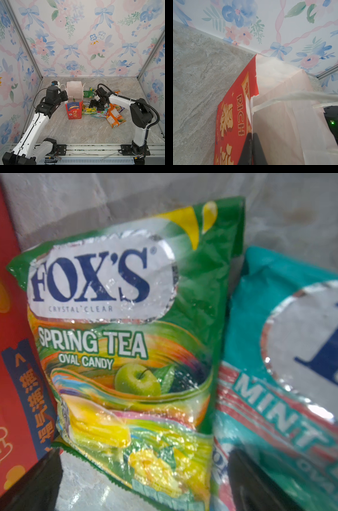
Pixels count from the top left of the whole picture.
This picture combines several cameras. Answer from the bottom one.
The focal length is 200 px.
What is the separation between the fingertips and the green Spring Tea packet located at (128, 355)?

4.8 centimetres

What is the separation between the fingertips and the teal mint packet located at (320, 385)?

7.6 centimetres

